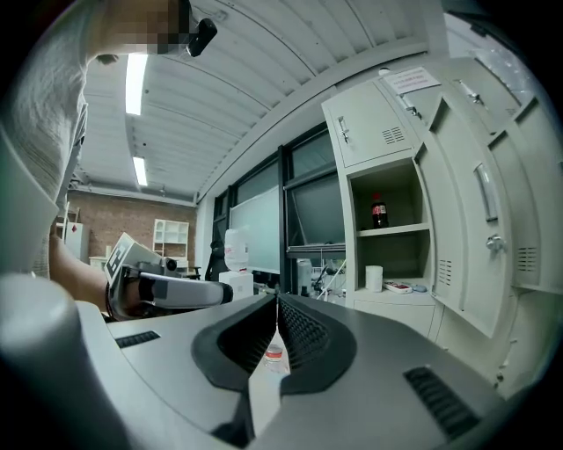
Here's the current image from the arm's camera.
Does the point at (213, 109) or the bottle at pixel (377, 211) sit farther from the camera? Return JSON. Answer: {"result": "point at (213, 109)"}
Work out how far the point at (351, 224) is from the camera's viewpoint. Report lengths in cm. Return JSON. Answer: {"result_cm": 42}
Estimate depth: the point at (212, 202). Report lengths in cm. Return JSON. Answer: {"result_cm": 339}
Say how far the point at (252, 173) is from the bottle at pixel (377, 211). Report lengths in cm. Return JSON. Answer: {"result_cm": 229}
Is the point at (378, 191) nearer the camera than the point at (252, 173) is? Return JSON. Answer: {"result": true}
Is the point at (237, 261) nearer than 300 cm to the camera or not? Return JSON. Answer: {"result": true}
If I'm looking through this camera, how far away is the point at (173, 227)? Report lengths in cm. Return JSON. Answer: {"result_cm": 337}
